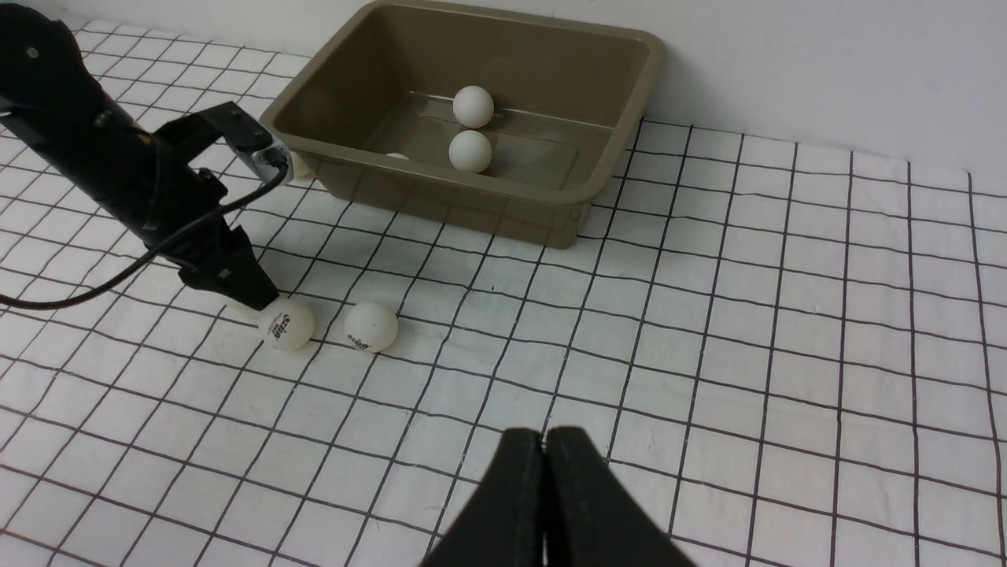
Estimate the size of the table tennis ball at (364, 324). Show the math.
True size ≈ 3.9 cm
Opposite edges: (346, 318), (396, 335)
Apparent size = √((396 - 346)² + (335 - 318)²) = 53 px
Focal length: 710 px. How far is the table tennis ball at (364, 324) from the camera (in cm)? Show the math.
Depth = focal length · true size / apparent size = 710 · 3.9 / 53 = 52.2 cm
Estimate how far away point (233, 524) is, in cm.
47.3
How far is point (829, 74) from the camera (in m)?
0.60
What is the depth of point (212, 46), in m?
0.85
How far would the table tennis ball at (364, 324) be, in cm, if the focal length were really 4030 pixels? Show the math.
Depth = focal length · true size / apparent size = 4030 · 3.9 / 53 = 296.5 cm
